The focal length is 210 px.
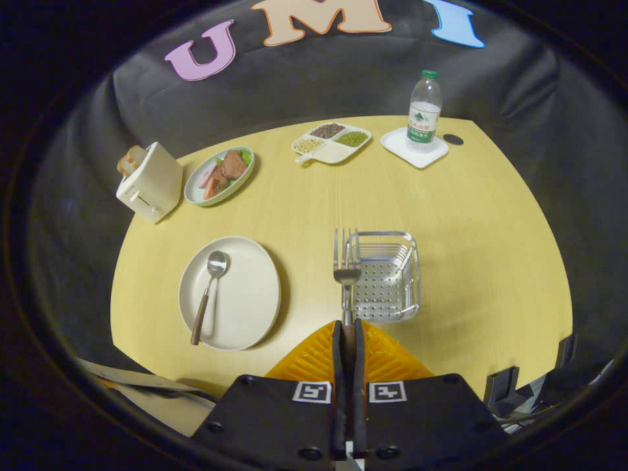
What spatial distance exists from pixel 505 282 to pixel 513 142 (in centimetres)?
67.8

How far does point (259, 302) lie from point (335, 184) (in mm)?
287

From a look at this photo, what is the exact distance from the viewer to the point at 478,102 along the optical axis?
1.259 feet

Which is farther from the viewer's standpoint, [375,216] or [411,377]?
[375,216]

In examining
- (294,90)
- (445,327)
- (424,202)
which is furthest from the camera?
(294,90)

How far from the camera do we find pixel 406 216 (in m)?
0.34

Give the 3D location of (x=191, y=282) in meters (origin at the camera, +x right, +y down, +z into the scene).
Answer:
(-0.244, 0.100, 0.360)

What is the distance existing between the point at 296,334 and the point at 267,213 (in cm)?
25.9

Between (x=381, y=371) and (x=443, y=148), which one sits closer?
(x=381, y=371)

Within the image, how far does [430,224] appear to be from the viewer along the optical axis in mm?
322

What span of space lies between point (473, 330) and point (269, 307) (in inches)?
12.47

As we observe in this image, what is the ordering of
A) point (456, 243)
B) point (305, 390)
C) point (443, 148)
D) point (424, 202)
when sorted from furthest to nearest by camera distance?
point (443, 148), point (424, 202), point (456, 243), point (305, 390)

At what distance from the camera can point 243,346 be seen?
0.28m

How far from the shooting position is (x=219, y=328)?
31.8 cm

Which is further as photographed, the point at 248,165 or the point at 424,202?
the point at 248,165

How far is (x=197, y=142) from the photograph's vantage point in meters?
0.72

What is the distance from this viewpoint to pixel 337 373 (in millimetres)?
77

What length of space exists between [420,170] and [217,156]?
54.2 cm

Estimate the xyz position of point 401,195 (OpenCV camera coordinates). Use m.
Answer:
(0.158, -0.085, 0.363)

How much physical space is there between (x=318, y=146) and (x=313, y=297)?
1.275 feet

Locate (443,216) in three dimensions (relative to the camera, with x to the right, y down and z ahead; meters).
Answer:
(0.221, -0.041, 0.322)

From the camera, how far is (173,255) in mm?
434

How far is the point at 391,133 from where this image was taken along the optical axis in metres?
0.45
